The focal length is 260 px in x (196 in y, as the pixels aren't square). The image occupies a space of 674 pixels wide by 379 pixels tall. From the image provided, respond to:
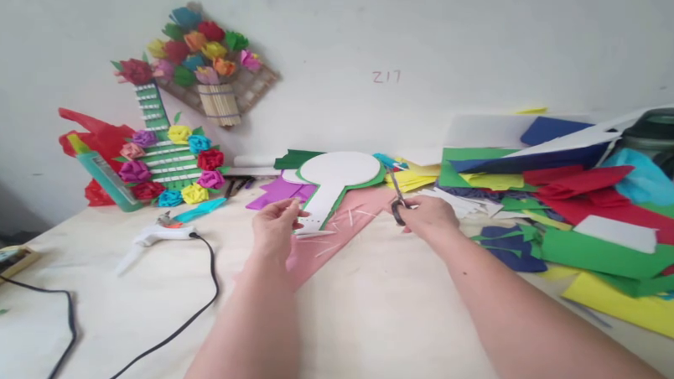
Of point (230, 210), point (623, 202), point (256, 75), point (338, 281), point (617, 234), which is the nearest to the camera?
point (338, 281)

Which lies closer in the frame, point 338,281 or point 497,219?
point 338,281

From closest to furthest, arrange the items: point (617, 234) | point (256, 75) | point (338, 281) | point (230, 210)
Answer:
point (338, 281)
point (617, 234)
point (230, 210)
point (256, 75)

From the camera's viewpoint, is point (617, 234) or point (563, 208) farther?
point (563, 208)

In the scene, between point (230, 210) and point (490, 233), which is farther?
point (230, 210)

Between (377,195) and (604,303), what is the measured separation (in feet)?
1.23

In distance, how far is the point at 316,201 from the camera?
0.53 meters

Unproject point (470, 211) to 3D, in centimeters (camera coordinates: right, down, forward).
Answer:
(23.4, 5.6, 47.8)

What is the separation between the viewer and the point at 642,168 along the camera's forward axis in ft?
1.48

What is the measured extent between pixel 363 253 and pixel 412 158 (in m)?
0.48

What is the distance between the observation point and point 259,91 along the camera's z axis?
69.2cm

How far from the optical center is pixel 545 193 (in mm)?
431

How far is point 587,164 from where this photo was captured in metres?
0.50

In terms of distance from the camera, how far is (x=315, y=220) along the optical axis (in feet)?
1.51

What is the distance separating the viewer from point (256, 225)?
1.139ft

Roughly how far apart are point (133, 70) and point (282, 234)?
606 mm

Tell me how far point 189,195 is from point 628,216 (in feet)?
2.53

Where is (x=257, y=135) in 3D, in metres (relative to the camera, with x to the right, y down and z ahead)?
(-0.223, -0.191, 0.752)

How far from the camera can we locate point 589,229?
380mm

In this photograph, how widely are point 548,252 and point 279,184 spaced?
0.53 metres

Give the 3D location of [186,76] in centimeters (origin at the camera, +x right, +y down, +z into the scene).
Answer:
(-33.9, -32.4, 62.9)

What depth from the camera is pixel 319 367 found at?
21.2cm

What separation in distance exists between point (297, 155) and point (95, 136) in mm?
450
